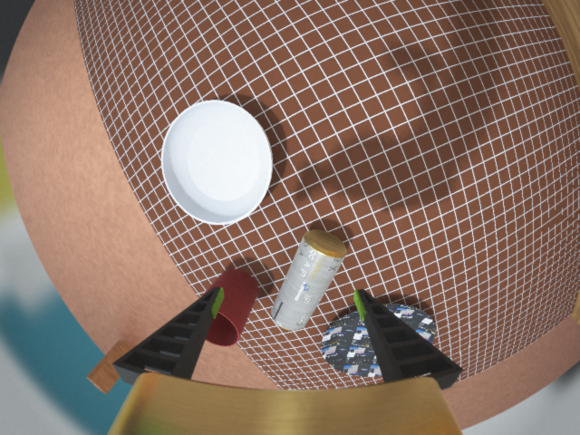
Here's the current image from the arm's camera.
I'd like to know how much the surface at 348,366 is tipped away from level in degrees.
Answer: 29 deg
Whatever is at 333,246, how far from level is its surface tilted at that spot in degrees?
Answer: 90 deg
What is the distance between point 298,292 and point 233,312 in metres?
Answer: 0.08 meters
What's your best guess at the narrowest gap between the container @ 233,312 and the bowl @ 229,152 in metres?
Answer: 0.08 meters
